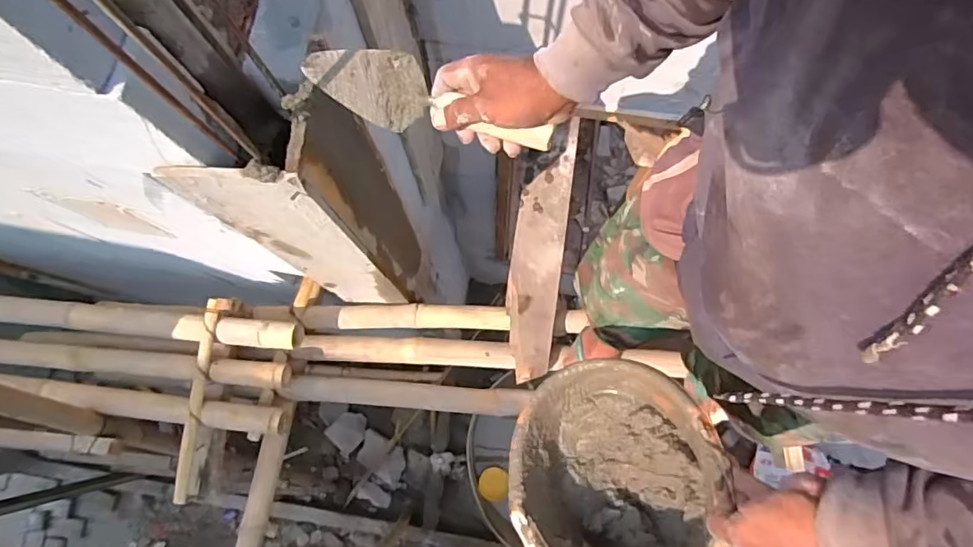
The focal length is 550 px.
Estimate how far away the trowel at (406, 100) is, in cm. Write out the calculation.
Edge pixels: (337, 49), (546, 151)
Physical size ≈ 25.4 cm
Size in pixels = √((546 - 337)² + (151 - 49)²) = 233 px
Depth = focal length · physical size / size in pixels = 550 · 25.4 / 233 = 60.0 cm
